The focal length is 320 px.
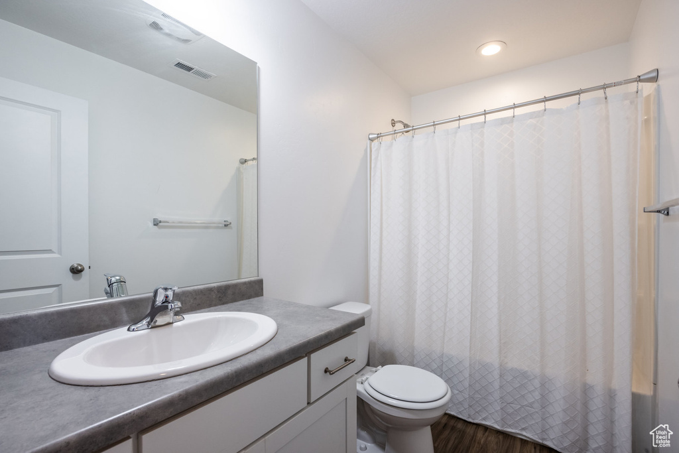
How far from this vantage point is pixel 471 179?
193 centimetres

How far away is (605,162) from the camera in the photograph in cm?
159

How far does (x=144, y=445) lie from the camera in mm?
548

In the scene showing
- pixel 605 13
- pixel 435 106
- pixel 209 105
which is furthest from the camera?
pixel 435 106

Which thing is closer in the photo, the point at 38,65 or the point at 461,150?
the point at 38,65

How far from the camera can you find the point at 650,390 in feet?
4.88

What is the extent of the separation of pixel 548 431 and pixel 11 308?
2.32 meters

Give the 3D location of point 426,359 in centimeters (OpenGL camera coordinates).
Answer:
(57, -87, -208)

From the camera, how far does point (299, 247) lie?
1.72 meters

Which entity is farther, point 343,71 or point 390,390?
point 343,71

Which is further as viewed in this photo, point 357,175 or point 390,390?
point 357,175

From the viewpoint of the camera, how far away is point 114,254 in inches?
40.5

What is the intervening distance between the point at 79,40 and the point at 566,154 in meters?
2.10

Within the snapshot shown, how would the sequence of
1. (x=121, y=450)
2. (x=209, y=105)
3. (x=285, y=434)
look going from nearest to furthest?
(x=121, y=450) → (x=285, y=434) → (x=209, y=105)

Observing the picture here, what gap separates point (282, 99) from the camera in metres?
1.62

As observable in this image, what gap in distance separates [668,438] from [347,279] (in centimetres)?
158

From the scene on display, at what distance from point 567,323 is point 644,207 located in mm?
678

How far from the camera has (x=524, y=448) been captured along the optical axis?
1.70 m

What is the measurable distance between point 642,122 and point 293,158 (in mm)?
1690

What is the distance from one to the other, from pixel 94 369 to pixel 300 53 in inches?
65.9

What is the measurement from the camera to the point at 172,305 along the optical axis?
3.21ft

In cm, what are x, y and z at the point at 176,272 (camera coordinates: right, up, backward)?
(-60, -17, -118)

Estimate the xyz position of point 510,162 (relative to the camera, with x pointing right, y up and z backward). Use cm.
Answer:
(98, 37, -184)
